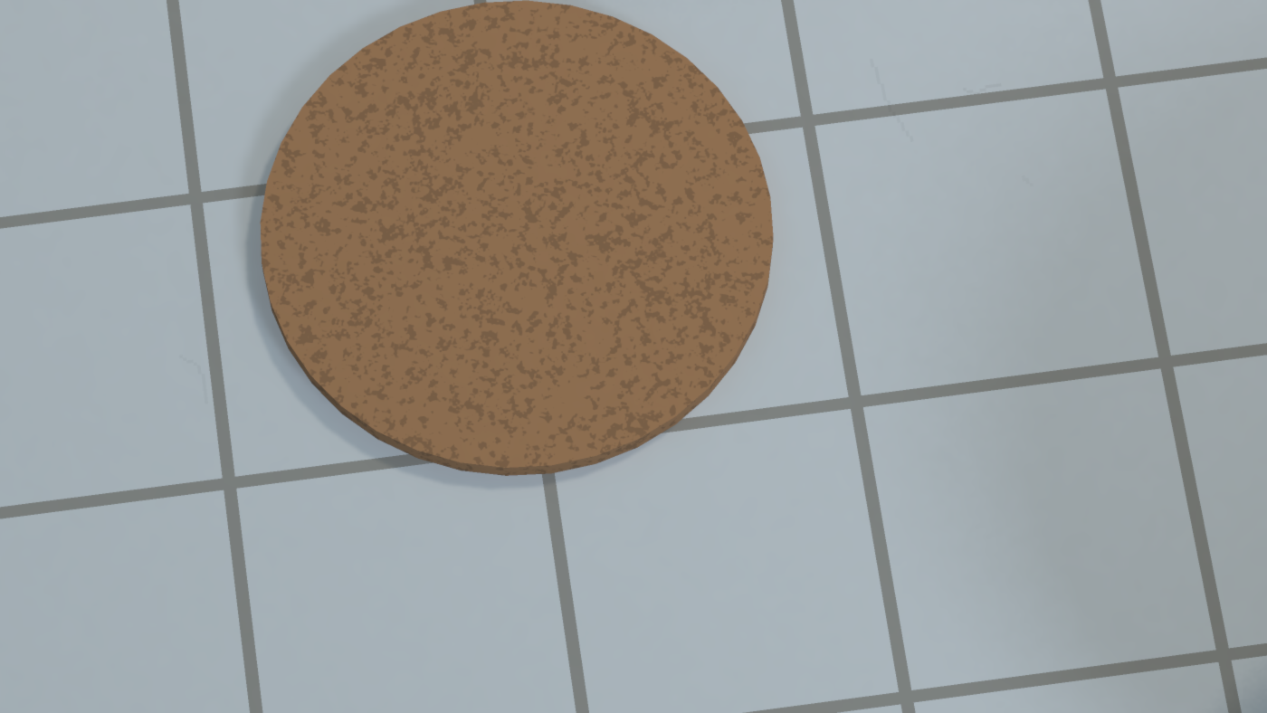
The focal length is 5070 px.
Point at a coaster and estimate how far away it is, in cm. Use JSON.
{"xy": [517, 238], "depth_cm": 94.5}
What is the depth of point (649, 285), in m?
0.941
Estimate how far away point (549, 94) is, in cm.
95.7
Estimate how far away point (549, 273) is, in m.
0.942
